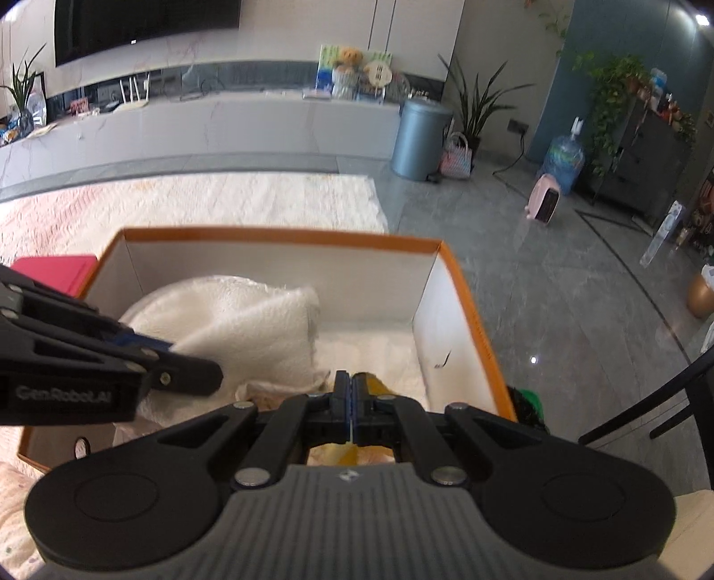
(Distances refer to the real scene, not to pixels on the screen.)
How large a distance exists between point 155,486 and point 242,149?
71.79 inches

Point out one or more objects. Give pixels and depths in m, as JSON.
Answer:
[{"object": "orange-rimmed box", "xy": [451, 267], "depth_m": 0.272}]

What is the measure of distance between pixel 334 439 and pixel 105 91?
230.5 centimetres

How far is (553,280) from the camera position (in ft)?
3.977

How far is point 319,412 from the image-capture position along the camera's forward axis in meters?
0.098

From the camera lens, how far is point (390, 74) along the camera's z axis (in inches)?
60.19

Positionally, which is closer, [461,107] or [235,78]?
[235,78]

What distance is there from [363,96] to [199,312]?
1.762 meters

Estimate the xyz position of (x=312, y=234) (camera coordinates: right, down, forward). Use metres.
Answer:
(-0.033, -0.055, 0.271)

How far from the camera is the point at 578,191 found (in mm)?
2047

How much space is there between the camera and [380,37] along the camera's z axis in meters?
1.407

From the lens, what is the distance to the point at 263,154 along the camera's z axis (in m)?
1.607

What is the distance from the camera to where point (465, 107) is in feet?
5.175

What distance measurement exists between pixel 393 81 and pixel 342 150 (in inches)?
20.04

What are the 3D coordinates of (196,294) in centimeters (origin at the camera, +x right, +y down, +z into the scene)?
(-9.9, -0.4, 19.5)

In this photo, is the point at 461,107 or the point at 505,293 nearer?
the point at 505,293

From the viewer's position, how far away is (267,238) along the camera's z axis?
0.881 feet
